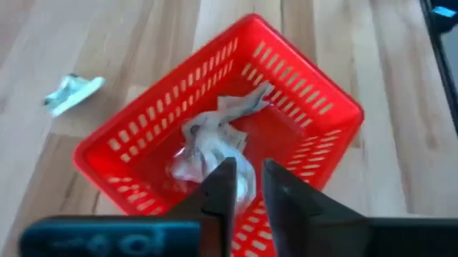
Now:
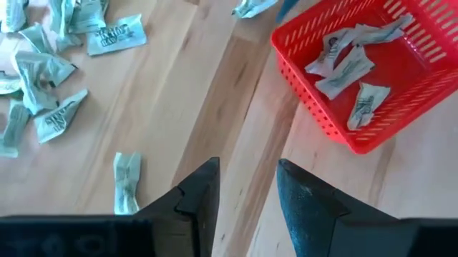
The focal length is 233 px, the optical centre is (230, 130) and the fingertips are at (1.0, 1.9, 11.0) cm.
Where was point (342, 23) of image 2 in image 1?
[200, 99]
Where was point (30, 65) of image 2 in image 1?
out of view
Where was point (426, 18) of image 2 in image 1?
[284, 86]
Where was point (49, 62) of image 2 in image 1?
out of view
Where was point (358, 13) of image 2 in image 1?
[217, 84]
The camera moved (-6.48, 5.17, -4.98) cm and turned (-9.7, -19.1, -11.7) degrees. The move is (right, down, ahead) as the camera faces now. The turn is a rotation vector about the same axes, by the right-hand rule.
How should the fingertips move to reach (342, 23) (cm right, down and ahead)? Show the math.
Match in image 1: (200, 99)
Lens distortion: small
Without the rotation = (200, 99) rotated by (9.7, 19.1, 11.7) degrees = (290, 59)
Shift in x = 290 − 342 = -52 px
Pixels from centre = 290 − 230 = 60 px
Depth = (focal length × move right − pixels from centre × move ahead) / shift = (233 × (-6.48) − 60 × (-4.98)) / (-52) = (-1509.84 − (-298.8)) / (-52) = -1211.04 / (-52) = 23.3 cm
Right of the camera = (x − centre x) × depth / focal length = (342 − 230) × 23.3 / 233 = 11.2 cm
Down from the camera = (y − centre y) × depth / focal length = (23 − 130) × 23.3 / 233 = -10.7 cm
From the fingertips = (right, down, depth) − fingertips = (11.2, -10.7, 23.3) − (1.0, 1.9, 11.0) = (10.2, -12.6, 12.3) cm
Between the fingers? no
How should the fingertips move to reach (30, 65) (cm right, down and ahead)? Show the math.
Match in image 1: out of view, so can't triangulate
Depth by eye ≈ 21.6 cm
Right of the camera ≈ -18.9 cm
Down from the camera ≈ -6.2 cm
From the fingertips = (right, down, depth) − fingertips = (-18.9, -6.2, 21.6) − (1.0, 1.9, 11.0) = (-19.9, -8.1, 10.6) cm
Between the fingers? no
